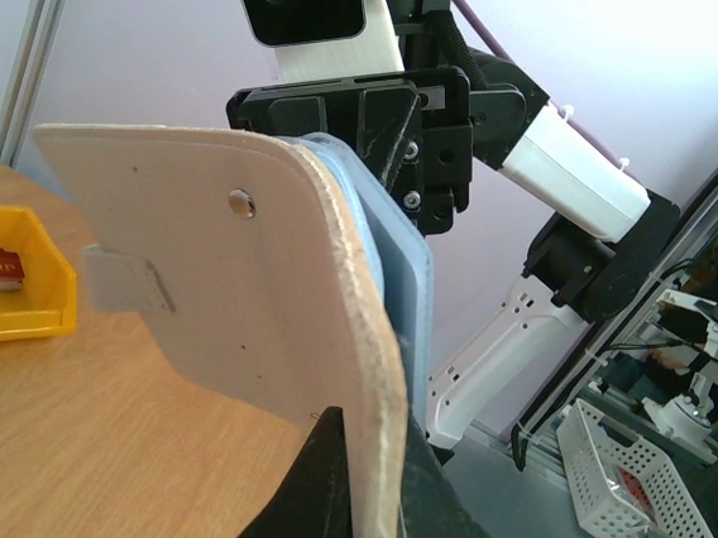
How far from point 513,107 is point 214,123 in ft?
1.99

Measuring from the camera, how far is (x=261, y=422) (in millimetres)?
627

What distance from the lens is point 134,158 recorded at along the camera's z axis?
12.2 centimetres

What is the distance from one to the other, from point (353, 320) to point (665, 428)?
57.52 inches

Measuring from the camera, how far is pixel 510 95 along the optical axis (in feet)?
0.91

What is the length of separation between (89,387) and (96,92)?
0.50 metres

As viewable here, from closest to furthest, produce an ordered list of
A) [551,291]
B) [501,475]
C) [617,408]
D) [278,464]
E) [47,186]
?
1. [551,291]
2. [278,464]
3. [501,475]
4. [47,186]
5. [617,408]

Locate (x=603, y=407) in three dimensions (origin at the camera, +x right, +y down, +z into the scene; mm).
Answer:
(589, 333, 1185)

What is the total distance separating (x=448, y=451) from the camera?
51.6 cm

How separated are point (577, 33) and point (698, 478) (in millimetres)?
1153

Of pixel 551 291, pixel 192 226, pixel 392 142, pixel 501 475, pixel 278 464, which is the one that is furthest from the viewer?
pixel 501 475

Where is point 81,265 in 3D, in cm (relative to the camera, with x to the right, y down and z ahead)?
(-39.6, -0.5, 70.5)

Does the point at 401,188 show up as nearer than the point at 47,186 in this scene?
Yes

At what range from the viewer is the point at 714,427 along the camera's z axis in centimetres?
127.5

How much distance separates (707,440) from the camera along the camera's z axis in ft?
4.14

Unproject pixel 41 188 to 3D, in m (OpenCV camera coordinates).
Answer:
(-0.529, -0.134, 0.817)

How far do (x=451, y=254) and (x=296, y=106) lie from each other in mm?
641

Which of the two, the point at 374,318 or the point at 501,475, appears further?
the point at 501,475

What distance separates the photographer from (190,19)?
0.74 m

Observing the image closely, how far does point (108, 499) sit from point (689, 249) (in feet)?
2.60

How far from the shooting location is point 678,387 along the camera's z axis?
131.9cm

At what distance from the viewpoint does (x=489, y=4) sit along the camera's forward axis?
0.67 m
